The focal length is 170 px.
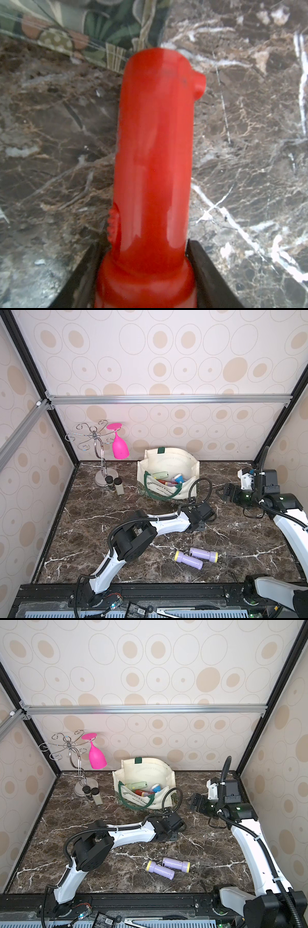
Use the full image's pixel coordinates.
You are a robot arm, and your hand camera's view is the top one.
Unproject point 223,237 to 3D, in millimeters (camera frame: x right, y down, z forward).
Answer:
(45, 52, 118)

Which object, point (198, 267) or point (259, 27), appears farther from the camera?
point (259, 27)

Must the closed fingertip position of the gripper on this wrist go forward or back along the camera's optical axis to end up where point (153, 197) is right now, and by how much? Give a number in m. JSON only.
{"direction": "back", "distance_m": 0.029}

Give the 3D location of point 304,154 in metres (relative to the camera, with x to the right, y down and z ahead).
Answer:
(0.112, 0.000, 0.137)

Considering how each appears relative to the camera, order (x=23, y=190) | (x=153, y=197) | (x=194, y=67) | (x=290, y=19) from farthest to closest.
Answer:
(x=290, y=19), (x=194, y=67), (x=23, y=190), (x=153, y=197)

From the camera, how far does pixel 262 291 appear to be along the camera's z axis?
12.7cm

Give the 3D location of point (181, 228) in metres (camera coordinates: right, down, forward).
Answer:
(0.011, 0.028, 0.071)

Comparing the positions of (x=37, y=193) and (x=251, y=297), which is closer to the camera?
(x=37, y=193)

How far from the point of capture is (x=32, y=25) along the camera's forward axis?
85 millimetres

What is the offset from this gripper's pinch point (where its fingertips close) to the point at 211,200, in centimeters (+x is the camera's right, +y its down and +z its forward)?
(4.4, -2.2, 2.1)

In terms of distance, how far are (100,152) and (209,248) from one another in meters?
0.091

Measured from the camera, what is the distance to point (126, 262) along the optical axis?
2.58 inches

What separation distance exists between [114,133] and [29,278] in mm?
86

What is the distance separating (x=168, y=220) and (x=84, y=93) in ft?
0.252

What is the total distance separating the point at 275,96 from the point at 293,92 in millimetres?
17

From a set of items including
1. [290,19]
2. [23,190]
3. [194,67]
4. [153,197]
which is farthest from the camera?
[290,19]

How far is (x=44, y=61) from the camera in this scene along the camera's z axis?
89 millimetres

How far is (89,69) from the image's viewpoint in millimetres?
96

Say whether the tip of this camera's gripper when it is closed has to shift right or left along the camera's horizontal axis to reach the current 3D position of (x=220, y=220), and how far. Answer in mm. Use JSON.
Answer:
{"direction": "right", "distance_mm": 50}

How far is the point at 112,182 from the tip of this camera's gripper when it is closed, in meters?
0.039

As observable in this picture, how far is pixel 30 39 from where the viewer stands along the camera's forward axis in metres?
0.086

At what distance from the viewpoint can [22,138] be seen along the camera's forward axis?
0.283 feet

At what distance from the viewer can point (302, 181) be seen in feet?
0.448

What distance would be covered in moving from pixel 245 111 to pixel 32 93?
13.3 centimetres

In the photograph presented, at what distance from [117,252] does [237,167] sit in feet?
0.307

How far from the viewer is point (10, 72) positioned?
0.279 feet

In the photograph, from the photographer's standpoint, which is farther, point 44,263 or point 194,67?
point 194,67
